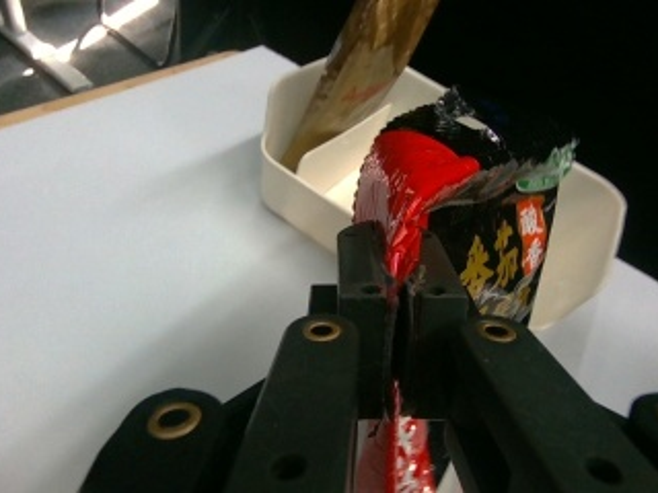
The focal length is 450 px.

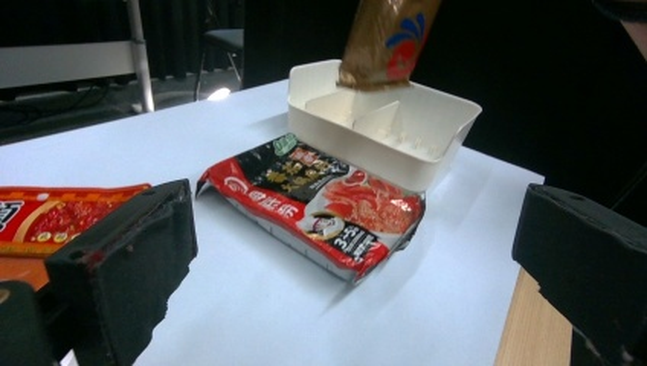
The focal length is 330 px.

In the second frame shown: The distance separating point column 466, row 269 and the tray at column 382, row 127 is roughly 24 cm.
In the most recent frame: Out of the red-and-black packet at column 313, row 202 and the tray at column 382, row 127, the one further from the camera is the tray.
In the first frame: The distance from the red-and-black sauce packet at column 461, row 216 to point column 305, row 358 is 8 cm.
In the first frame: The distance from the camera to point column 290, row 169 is 32 cm.
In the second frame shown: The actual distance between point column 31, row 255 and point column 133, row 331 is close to 24 cm.
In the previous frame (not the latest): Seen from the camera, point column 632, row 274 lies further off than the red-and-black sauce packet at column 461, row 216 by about 28 cm.
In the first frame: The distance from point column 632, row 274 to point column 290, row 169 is 33 cm.
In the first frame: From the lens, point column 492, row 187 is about 13 cm away.
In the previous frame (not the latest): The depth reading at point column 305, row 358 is 7 cm.
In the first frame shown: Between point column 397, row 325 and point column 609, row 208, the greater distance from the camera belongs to point column 609, row 208.
